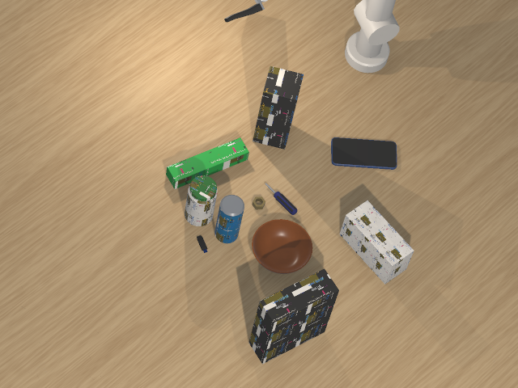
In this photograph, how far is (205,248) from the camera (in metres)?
3.776

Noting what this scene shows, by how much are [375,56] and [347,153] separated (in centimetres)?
26.7

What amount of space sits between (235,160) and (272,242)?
0.214 meters

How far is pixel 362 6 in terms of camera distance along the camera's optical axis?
3.947 meters

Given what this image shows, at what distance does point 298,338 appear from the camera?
11.965 ft

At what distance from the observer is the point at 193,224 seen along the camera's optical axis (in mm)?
3797

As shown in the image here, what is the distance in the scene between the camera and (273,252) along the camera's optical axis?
12.439 ft

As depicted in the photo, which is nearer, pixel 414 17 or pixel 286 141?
pixel 286 141

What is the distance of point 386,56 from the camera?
405.3cm

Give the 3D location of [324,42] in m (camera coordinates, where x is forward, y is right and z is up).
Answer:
(4.096, 0.158, 0.363)

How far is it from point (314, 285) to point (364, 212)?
0.302m

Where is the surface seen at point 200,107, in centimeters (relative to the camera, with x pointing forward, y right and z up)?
(396.4, -13.6, 20.1)

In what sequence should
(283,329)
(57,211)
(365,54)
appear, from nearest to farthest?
(283,329)
(57,211)
(365,54)

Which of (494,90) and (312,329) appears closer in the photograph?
(312,329)

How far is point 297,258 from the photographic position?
378.9 centimetres

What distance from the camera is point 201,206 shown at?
372.2cm

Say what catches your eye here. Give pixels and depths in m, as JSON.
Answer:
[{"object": "phone", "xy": [363, 153], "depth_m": 3.943}]

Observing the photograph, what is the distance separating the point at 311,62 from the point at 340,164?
28.8cm
